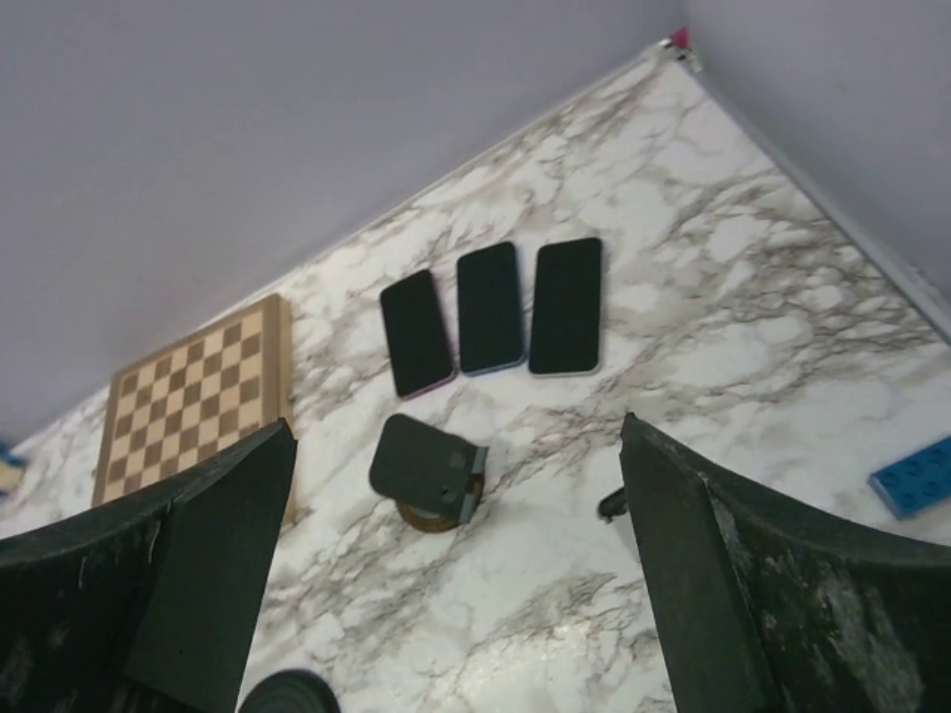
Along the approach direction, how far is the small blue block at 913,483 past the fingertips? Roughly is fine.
About 10 centimetres.
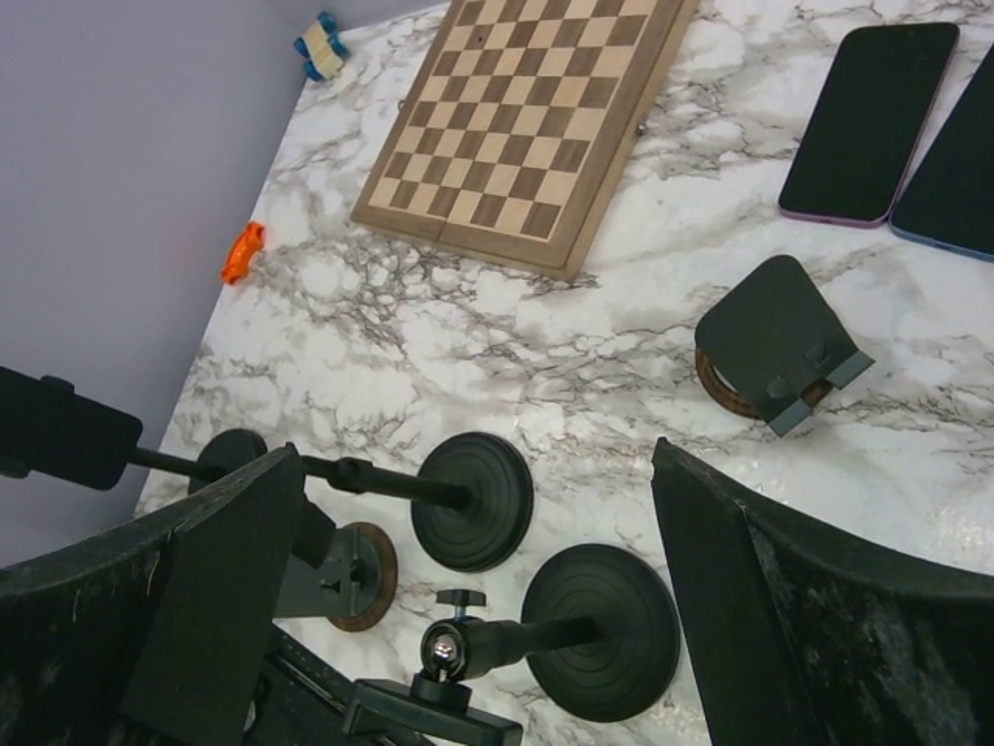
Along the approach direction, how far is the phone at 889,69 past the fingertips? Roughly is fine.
About 34 centimetres.
